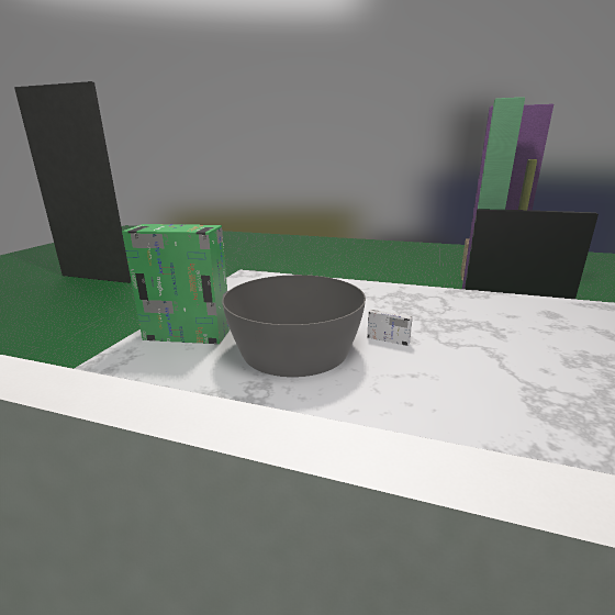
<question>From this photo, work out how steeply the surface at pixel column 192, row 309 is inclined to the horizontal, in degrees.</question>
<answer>90</answer>
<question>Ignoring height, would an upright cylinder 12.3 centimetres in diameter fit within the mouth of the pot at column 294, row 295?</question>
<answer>yes</answer>
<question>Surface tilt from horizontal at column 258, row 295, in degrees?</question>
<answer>78</answer>
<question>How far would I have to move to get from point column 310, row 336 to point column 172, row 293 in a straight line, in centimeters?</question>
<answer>28.8</answer>
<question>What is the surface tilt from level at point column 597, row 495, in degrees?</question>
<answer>0</answer>
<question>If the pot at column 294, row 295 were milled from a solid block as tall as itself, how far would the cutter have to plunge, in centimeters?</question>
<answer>9.9</answer>
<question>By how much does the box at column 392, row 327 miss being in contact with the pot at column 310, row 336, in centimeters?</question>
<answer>2.9</answer>
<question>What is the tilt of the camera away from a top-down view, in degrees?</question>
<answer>68</answer>
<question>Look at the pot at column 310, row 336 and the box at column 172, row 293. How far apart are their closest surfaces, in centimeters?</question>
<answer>2.1</answer>
